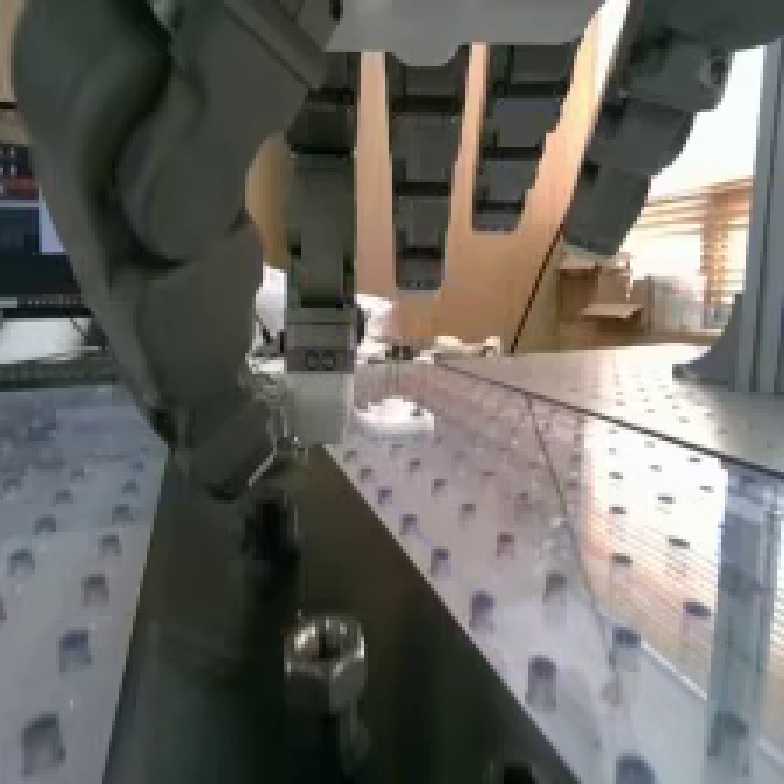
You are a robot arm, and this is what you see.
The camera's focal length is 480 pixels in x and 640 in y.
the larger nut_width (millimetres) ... 12
